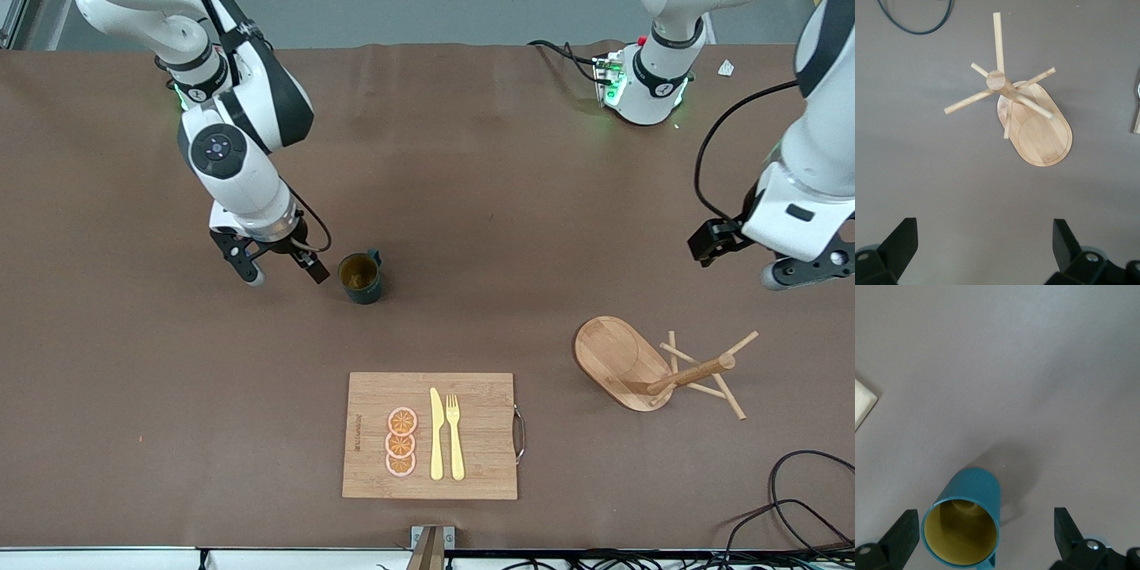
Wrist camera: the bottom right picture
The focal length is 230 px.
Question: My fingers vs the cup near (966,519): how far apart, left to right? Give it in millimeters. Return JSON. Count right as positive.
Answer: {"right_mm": -34}

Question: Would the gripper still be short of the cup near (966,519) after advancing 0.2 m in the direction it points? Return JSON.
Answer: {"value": false}

